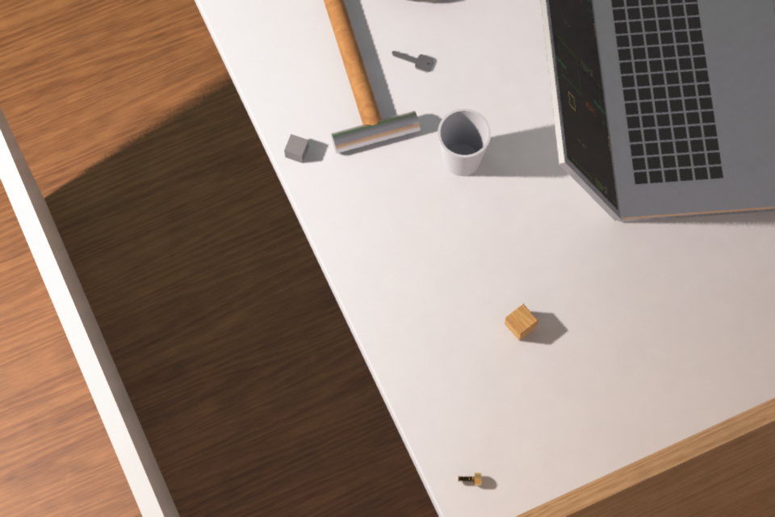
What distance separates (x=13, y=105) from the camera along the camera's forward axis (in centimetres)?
305.8

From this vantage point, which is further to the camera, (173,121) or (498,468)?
(173,121)

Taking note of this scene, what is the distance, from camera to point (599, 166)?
227.7 centimetres

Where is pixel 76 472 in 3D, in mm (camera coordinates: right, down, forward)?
(-474, 325, 2852)

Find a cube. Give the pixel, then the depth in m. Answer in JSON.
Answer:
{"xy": [296, 148], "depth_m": 2.345}

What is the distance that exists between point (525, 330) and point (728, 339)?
250mm

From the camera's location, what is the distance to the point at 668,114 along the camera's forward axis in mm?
2372

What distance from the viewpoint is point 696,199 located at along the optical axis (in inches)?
91.88

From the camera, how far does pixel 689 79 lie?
238.8cm

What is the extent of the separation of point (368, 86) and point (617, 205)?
0.350 metres

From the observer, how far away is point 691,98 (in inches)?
93.71

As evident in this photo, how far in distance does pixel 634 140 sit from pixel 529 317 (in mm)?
278

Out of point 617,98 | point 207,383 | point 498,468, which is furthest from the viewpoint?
point 207,383

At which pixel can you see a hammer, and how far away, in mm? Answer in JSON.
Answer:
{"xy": [362, 91], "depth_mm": 2370}

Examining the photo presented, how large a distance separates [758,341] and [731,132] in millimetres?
272

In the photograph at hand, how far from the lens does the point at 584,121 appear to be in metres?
2.256

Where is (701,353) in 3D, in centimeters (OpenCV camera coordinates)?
(38.3, 11.6, 227.9)

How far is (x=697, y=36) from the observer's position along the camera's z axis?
240.8 cm

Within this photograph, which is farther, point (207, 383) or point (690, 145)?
point (207, 383)
